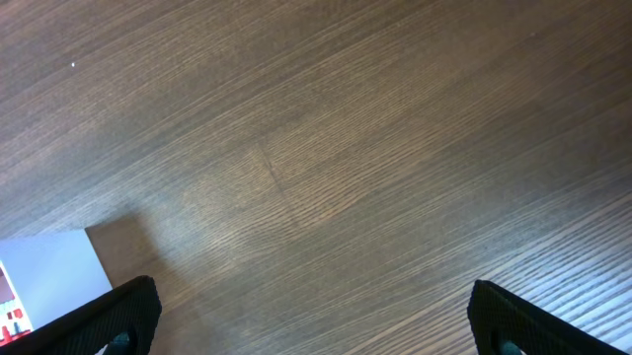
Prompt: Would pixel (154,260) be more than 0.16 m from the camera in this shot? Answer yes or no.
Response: yes

